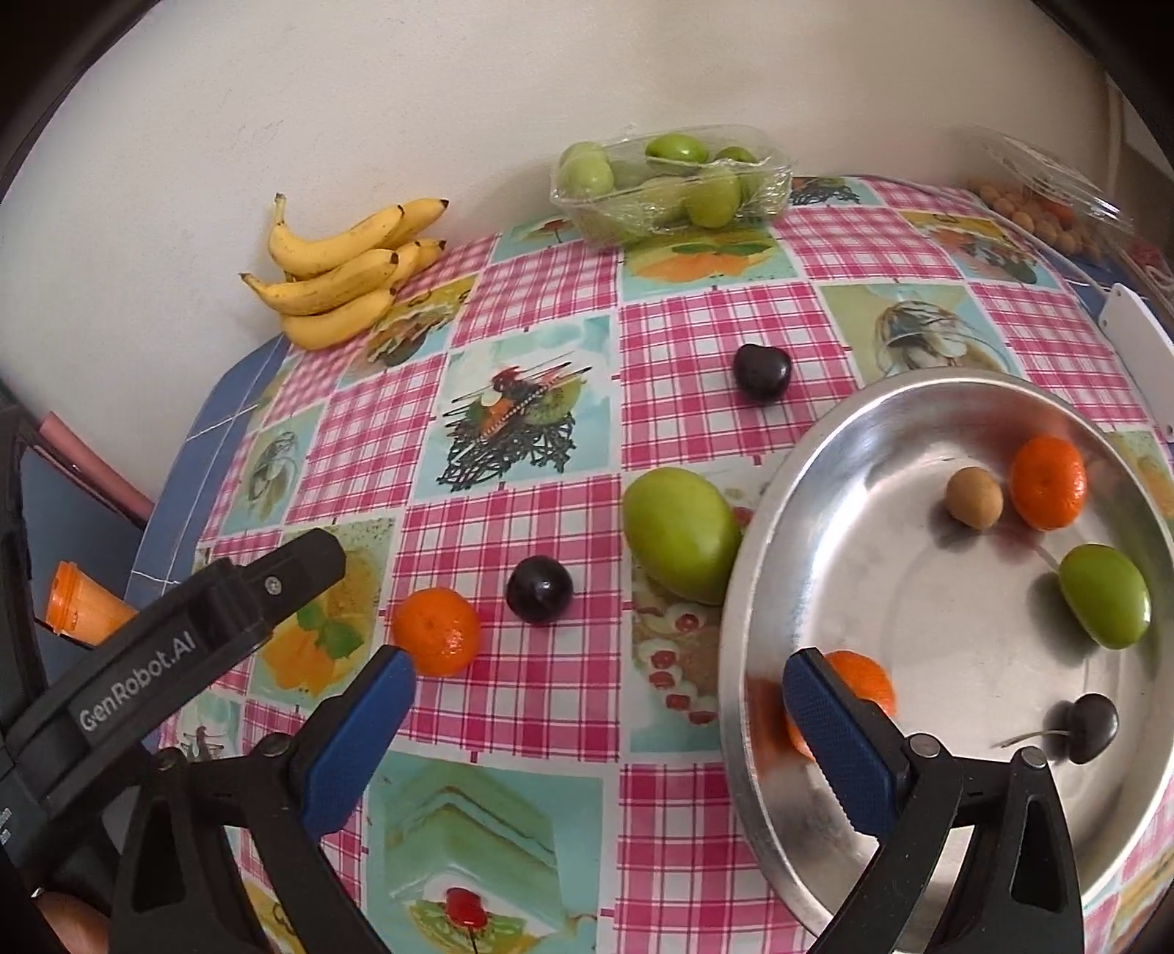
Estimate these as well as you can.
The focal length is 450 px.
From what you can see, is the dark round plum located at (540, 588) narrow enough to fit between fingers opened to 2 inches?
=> yes
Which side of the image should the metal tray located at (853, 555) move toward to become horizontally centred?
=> left
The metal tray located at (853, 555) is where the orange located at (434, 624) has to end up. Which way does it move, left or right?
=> right
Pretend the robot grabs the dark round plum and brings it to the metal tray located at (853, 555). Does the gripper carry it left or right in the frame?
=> right
